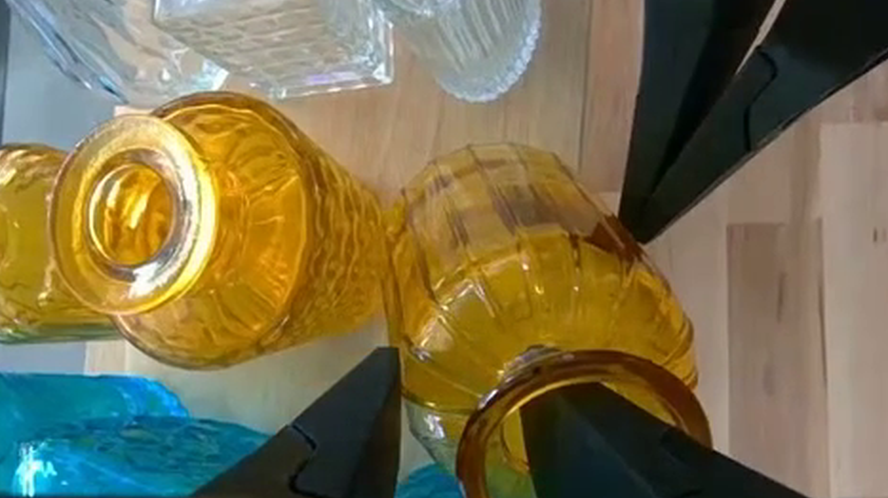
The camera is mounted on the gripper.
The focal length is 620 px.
is the yellow vase at pixel (215, 236) more right than the gripper fingers -> no
TCP to the amber vase at pixel (533, 305), side/vertical/depth components? I need it in cm. -> 0.9 right, 1.6 up, 0.5 back
Does the TCP fall short of the yellow vase at pixel (215, 236) after 6 centimetres along its heading? -> no
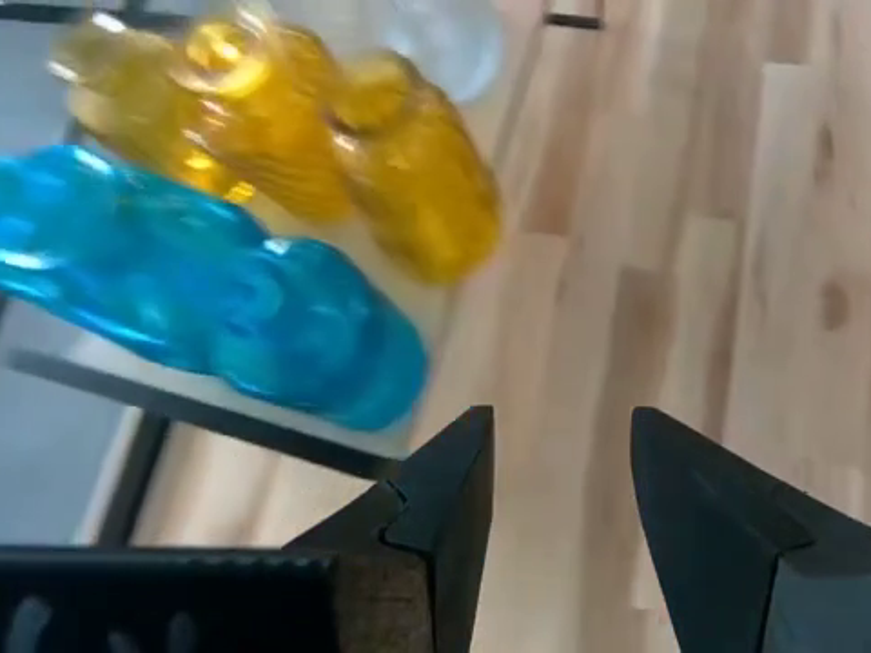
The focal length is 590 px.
is the yellow vase at pixel (423, 187) more right than the gripper fingers -> no
Does the TCP fall short of the yellow vase at pixel (423, 187) after 30 centimetres along its heading? -> no
